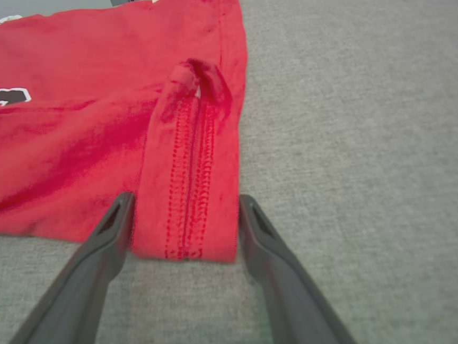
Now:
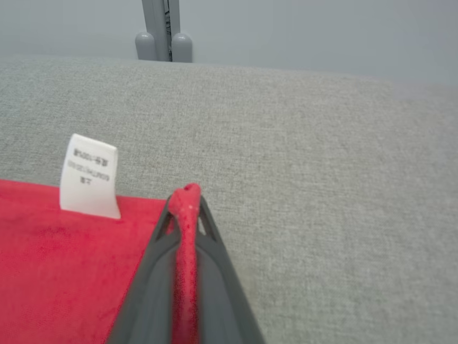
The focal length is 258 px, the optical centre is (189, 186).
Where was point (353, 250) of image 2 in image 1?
[294, 37]
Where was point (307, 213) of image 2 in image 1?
[255, 29]
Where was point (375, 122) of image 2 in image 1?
out of view
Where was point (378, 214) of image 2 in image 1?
[312, 16]
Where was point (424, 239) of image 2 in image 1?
[353, 20]
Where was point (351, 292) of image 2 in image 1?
[296, 56]
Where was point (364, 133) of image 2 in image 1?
out of view
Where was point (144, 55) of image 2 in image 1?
hidden
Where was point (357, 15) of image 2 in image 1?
out of view
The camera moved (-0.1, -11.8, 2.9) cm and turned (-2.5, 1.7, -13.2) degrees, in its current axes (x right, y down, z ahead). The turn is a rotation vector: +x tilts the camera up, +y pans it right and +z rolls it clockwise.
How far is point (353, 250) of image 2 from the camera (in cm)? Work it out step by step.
Same point in image 1: (294, 37)
Lens distortion: small
Without the rotation = (294, 37) rotated by (2.5, -1.7, 13.2) degrees = (320, 52)
Disparity in y = 52 - 250 = -198 px
Pixels from centre = 52 - 186 = -134 px
Depth = (focal length × move down - pixels from centre × move ahead) / disparity = (258 × (-11.8) - (-134) × 2.9) / (-198) = (-3044.4 - (-388.6)) / (-198) = -2655.8 / (-198) = 13.4 cm
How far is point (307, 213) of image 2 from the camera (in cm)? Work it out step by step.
Same point in image 1: (255, 29)
Lens distortion: small
Without the rotation = (255, 29) rotated by (2.5, -1.7, 13.2) degrees = (284, 34)
Disparity in y = 34 - 213 = -179 px
Pixels from centre = 34 - 186 = -152 px
Depth = (focal length × move down - pixels from centre × move ahead) / disparity = (258 × (-11.8) - (-152) × 2.9) / (-179) = (-3044.4 - (-440.8)) / (-179) = -2603.6 / (-179) = 14.5 cm
